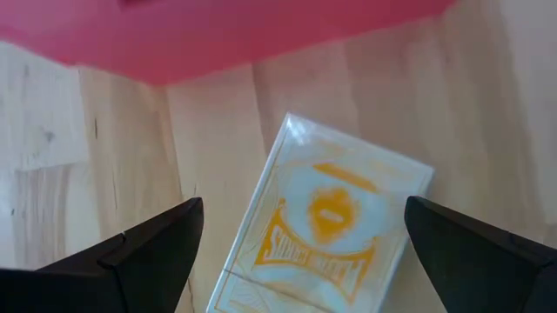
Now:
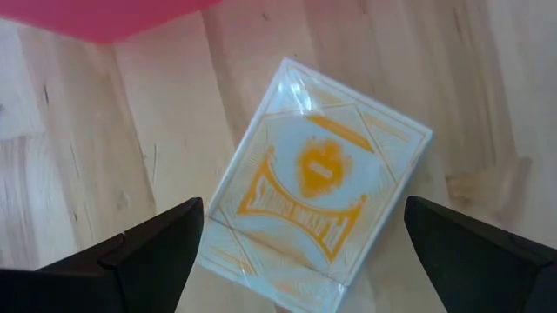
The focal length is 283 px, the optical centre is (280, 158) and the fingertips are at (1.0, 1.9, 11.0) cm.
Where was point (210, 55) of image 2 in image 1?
[256, 104]
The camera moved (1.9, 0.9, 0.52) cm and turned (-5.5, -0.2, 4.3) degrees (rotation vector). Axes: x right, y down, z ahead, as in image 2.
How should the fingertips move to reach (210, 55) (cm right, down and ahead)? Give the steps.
In image 1: (256, 104)
Lens distortion: small
Corrected for the turn = (256, 104) rotated by (5.5, 0.2, -4.3) degrees = (251, 77)
Shift in x = 251 − 210 = 41 px
Pixels from centre = 251 − 280 = -29 px
Depth = (focal length × move right − pixels from centre × move ahead) ÷ shift = (283 × 1.9 − (-29) × 0.52) ÷ 41 = (537.7 − (-15.08)) ÷ 41 = 552.78 ÷ 41 = 13.5 cm
Right of the camera = (x − centre x) × depth ÷ focal length = (210 − 280) × 13.5 ÷ 283 = -3.3 cm
Down from the camera = (y − centre y) × depth ÷ focal length = (55 − 158) × 13.5 ÷ 283 = -4.9 cm
From the fingertips = (right, down, depth) − fingertips = (-3.3, -4.9, 13.5) − (1.0, 1.9, 11.0) = (-4.3, -6.8, 2.5) cm
Between the fingers? no
